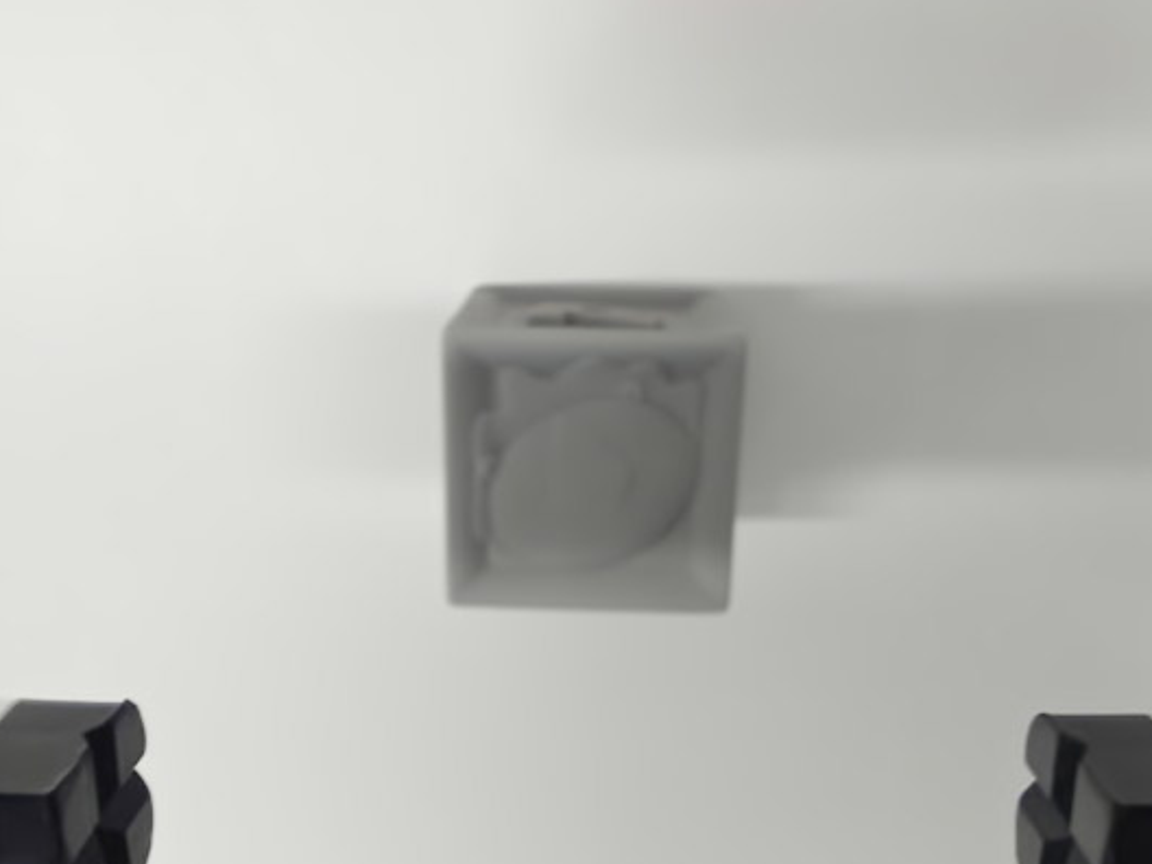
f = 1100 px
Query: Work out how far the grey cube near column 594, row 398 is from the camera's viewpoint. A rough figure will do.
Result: 20 centimetres or so.
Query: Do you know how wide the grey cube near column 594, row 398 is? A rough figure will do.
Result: I'd estimate 5 centimetres.
